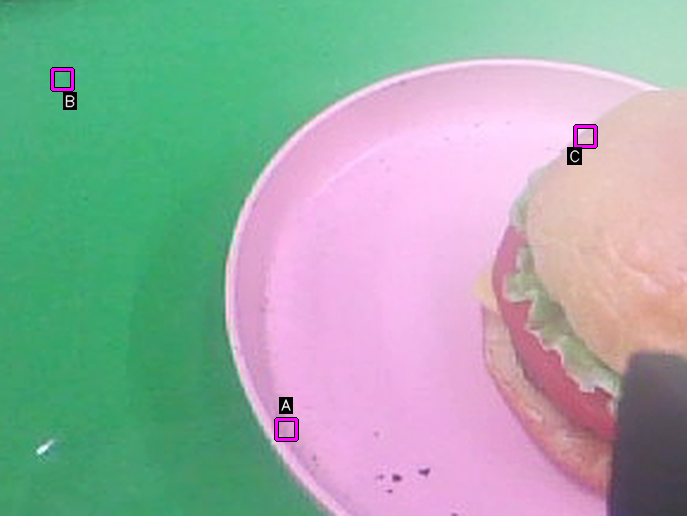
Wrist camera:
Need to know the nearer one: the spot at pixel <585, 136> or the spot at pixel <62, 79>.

the spot at pixel <585, 136>

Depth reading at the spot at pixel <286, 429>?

roughly 389 millimeters

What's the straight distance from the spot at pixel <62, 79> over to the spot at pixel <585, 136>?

roughly 238 millimeters

